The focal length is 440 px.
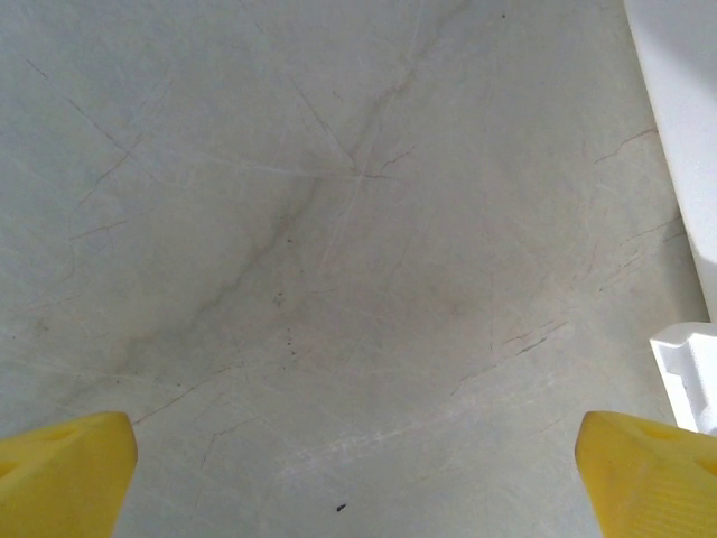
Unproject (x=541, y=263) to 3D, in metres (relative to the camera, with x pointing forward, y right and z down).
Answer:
(0.122, 0.053, -0.002)

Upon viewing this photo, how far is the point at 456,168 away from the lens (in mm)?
113

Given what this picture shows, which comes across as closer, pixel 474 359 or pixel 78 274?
pixel 78 274

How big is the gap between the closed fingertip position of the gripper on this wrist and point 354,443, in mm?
33

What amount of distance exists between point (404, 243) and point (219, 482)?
0.082 metres

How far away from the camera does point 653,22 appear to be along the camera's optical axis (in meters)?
0.110

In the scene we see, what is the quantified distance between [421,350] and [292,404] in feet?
0.124

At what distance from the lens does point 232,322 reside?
11.1cm

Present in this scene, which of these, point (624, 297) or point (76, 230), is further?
point (624, 297)

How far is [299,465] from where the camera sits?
0.121 metres

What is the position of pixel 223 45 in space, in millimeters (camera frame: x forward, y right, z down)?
(99, -29, -51)

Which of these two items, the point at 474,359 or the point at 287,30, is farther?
the point at 474,359

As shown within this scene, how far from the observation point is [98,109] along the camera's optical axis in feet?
0.320

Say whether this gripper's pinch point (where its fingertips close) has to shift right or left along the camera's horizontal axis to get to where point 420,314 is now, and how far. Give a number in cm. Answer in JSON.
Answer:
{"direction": "right", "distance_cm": 1.8}

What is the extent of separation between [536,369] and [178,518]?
0.356ft

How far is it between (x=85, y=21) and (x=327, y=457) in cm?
12.1

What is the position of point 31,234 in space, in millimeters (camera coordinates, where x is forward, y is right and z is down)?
(100, -73, -8)

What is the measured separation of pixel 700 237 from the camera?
0.397 feet

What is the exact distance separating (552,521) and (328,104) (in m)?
0.143

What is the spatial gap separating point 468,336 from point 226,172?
0.253ft

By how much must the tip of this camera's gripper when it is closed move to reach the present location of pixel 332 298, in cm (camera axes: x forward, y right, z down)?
(2.1, -0.6, -2.8)

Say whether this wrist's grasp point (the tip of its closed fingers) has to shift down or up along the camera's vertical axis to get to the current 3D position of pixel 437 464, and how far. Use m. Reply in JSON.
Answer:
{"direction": "down", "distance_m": 0.022}

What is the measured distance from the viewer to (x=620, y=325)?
0.427ft

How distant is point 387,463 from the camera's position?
126 mm

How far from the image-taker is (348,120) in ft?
0.350
